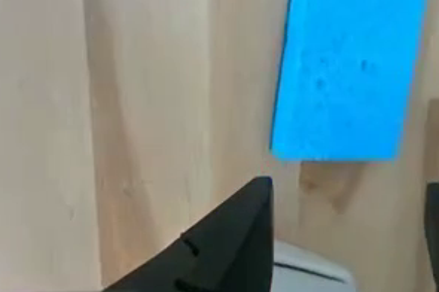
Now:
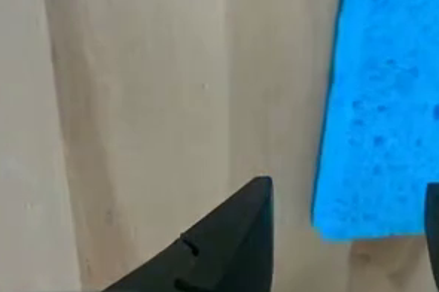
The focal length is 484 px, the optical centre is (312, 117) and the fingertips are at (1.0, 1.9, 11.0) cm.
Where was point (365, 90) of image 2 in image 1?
[310, 44]
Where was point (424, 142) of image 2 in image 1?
[355, 88]
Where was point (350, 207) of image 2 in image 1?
[299, 135]
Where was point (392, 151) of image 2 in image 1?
[330, 93]
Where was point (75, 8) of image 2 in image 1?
out of view
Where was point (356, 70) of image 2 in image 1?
[304, 29]
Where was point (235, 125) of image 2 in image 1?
[215, 68]
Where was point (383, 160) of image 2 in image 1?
[324, 99]
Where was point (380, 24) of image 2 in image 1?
out of view
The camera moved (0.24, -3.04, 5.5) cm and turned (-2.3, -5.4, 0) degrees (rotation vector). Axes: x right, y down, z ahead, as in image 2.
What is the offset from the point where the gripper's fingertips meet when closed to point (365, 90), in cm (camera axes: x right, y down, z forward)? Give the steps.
In image 1: (310, 44)
Lens distortion: small
With the camera's turn undone = (310, 44) rotated by (2.3, 5.4, 0) degrees = (356, 24)
Shift in y = 24 - 90 = -66 px
Pixels from centre = 24 - 117 = -93 px
Depth = (focal length × move down - pixels from centre × move ahead) / shift = (484 × (-3.04) - (-93) × 5.5) / (-66) = (-1471.36 - (-511.5)) / (-66) = -959.86 / (-66) = 14.5 cm
Right of the camera = (x - centre x) × depth / focal length = (365 - 312) × 14.5 / 484 = 1.6 cm
Down from the camera = (y - centre y) × depth / focal length = (90 - 117) × 14.5 / 484 = -0.8 cm
Offset = (right, down, depth) - fingertips = (1.6, -0.8, 14.5) - (1.0, 1.9, 11.0) = (0.6, -2.7, 3.5) cm
Is that point where the fingertips would close? no
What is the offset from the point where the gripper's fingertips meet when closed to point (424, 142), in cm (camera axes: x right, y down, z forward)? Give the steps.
In image 1: (355, 88)
Lens distortion: small
With the camera's turn undone = (355, 88) rotated by (2.3, 5.4, 0) degrees = (402, 68)
Shift in y = 68 - 142 = -74 px
Pixels from centre = 68 - 117 = -49 px
Depth = (focal length × move down - pixels from centre × move ahead) / shift = (484 × (-3.04) - (-49) × 5.5) / (-74) = (-1471.36 - (-269.5)) / (-74) = -1201.86 / (-74) = 16.2 cm
Right of the camera = (x - centre x) × depth / focal length = (424 - 312) × 16.2 / 484 = 3.7 cm
Down from the camera = (y - centre y) × depth / focal length = (142 - 117) × 16.2 / 484 = 0.8 cm
Offset = (right, down, depth) - fingertips = (3.7, 0.8, 16.2) - (1.0, 1.9, 11.0) = (2.7, -1.1, 5.2) cm
Is that point where the fingertips would close? no
